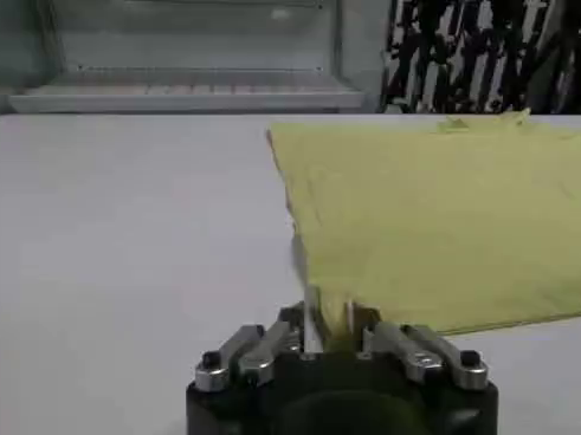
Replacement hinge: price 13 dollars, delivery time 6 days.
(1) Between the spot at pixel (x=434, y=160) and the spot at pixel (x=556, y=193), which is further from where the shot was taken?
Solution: spot at pixel (x=434, y=160)
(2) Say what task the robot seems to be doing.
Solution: The gripper seems to be grasping a corner of the fabric, perhaps to fold or move it.
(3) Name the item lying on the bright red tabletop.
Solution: The tabletop is white, not red; a yellowish cloth lies on it.
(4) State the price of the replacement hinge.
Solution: The replacement hinge costs 13 dollars.
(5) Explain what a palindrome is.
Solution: A palindrome is a word or phrase that reads the same forwards and backwards.
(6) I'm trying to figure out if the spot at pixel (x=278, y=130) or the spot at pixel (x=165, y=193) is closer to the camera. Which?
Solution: spot at pixel (x=165, y=193)
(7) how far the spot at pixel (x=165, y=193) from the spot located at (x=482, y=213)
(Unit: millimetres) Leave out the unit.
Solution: 307
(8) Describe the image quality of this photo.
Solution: The photo is somewhat soft and grainy, with muted colours.
